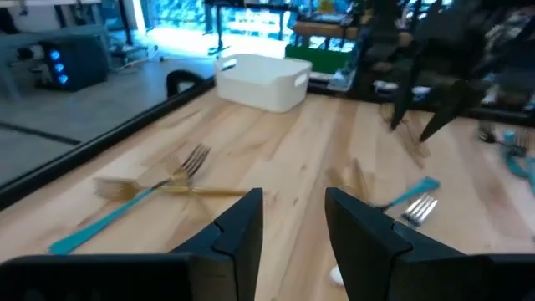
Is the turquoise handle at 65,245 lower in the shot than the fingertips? Yes
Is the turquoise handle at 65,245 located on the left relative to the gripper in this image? Yes
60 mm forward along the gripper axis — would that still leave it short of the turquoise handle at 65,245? Yes
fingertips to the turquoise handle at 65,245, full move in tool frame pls Left 219 mm / down 126 mm / forward 127 mm
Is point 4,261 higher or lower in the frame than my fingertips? Lower
